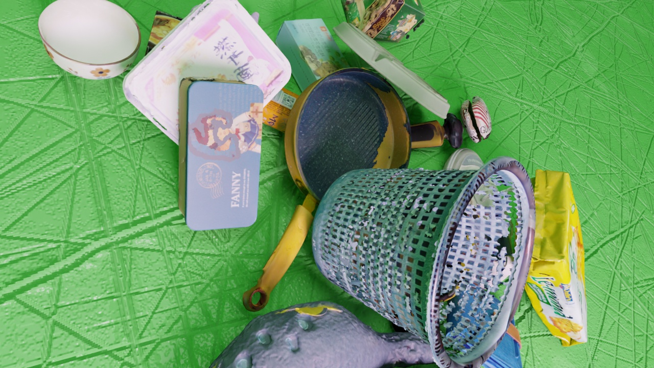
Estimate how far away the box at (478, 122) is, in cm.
80.8
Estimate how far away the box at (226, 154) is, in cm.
54.7
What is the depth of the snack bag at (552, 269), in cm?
67.5
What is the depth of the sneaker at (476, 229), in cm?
71.8
